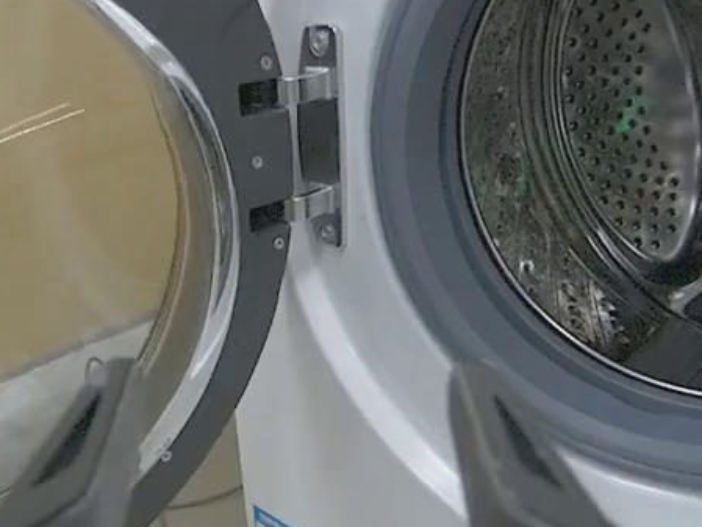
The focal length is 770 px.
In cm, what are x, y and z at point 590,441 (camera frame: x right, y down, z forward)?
(13.7, 10.3, 44.5)

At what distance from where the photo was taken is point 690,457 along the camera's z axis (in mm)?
410

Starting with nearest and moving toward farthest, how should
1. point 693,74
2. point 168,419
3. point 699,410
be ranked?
point 699,410, point 168,419, point 693,74

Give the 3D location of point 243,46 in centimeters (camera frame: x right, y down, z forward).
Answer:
(-6.2, -12.3, 44.6)

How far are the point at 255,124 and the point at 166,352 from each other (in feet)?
0.50

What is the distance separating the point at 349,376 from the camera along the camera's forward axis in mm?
542

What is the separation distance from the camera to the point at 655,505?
0.43 m

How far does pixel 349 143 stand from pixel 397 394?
17.4 centimetres

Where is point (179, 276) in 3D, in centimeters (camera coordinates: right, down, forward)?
(-10.7, 0.8, 47.0)

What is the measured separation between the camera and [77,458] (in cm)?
8.8

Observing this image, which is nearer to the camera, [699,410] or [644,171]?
[699,410]

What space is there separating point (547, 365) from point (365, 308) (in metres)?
0.12

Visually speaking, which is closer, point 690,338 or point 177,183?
point 177,183

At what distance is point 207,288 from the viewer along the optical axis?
47.8 centimetres

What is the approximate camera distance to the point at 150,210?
450 mm

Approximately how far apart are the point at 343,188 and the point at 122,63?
0.16m

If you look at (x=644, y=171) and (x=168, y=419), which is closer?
(x=168, y=419)

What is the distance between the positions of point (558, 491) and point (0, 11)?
1.278ft

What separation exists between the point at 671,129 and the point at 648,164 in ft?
0.13

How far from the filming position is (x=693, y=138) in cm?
73.8

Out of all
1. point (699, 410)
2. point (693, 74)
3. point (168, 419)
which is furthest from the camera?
point (693, 74)

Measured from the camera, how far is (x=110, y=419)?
93 mm

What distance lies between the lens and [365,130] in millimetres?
488
